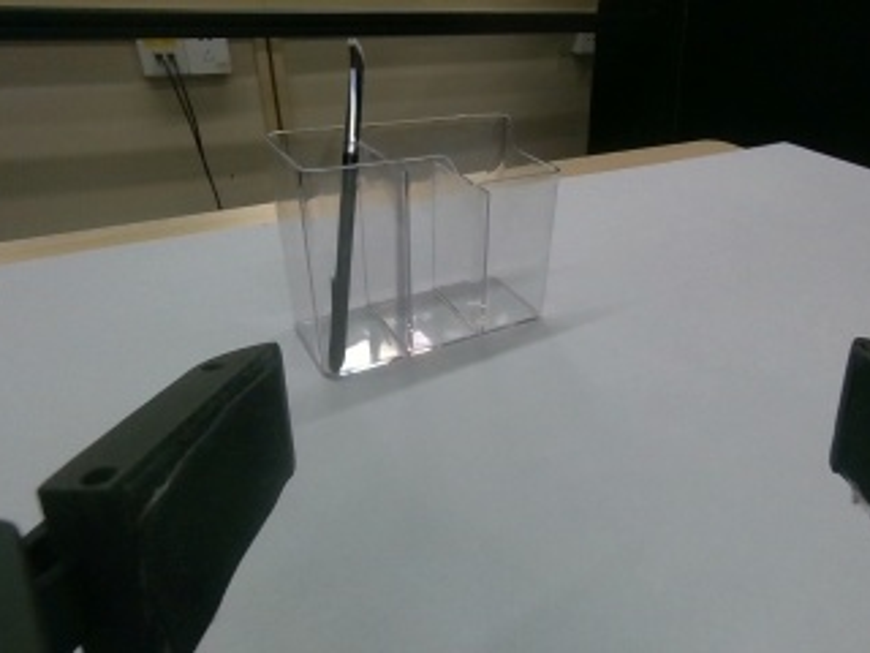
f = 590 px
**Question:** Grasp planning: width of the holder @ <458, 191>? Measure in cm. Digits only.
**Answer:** 13.0

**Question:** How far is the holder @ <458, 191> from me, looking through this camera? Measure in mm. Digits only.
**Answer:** 263

